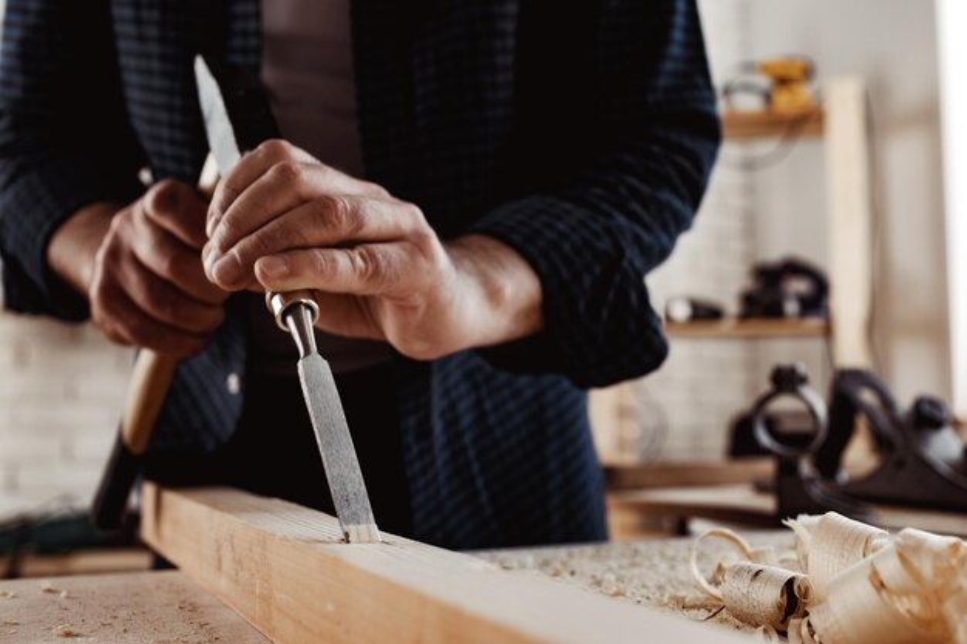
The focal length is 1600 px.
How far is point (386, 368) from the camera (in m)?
0.937
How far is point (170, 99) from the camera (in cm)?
95.5
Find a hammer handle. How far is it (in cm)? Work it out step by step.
Pixel: (138, 417)
Edges: (104, 528), (212, 158)
Apparent size = sqrt((212 - 104)^2 + (528 - 158)^2) = 385 px
Physical size ≈ 22.0 cm
Depth = focal length * physical size / apparent size = 1600 * 22.0 / 385 = 91.4 cm
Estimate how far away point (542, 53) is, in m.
0.997
